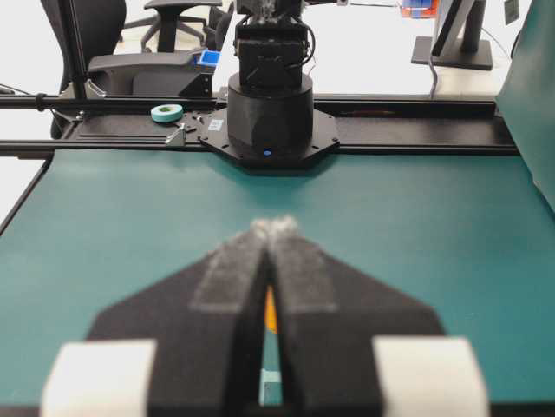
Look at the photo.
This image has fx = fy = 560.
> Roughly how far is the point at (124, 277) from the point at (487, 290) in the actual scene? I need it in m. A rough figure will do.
approximately 0.37 meters
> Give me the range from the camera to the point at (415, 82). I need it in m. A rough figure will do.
approximately 1.07 meters
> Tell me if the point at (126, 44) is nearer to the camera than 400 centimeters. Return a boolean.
true
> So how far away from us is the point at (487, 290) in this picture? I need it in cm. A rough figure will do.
approximately 57 centimeters
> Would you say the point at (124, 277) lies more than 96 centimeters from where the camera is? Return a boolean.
false
